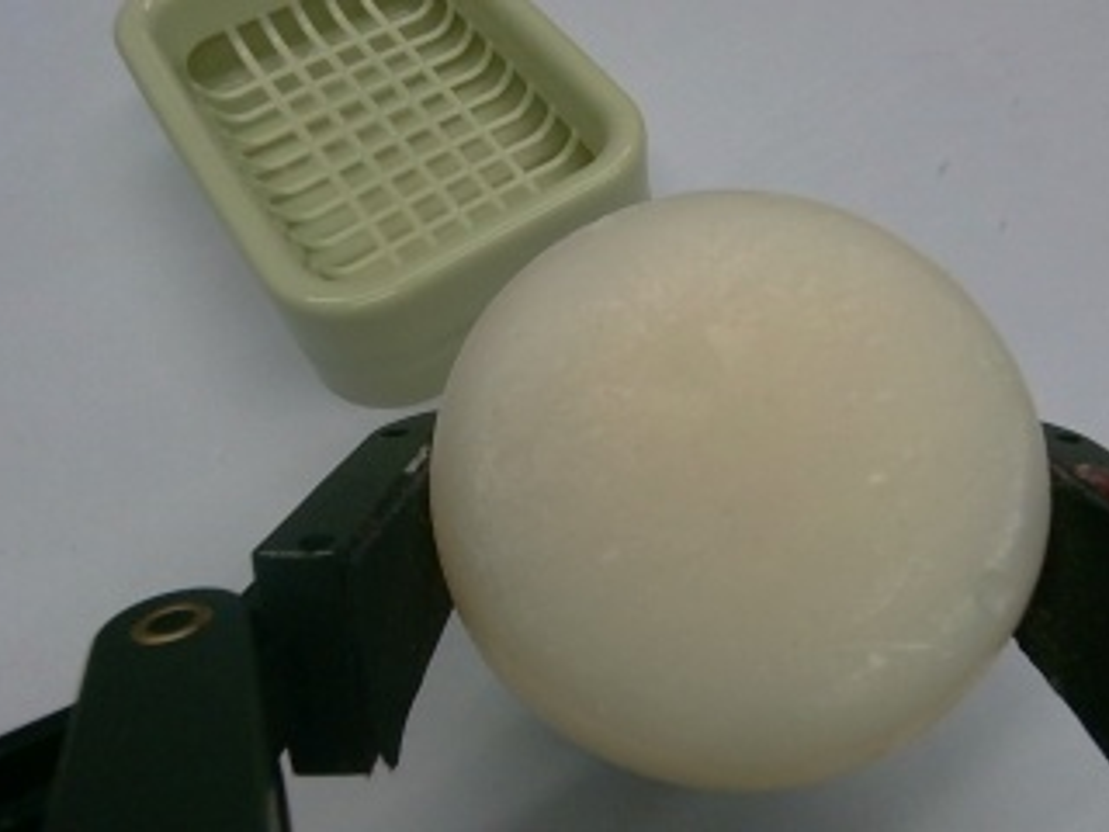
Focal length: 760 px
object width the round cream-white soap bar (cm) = 6.0
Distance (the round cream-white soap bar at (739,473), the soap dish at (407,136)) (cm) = 14.4
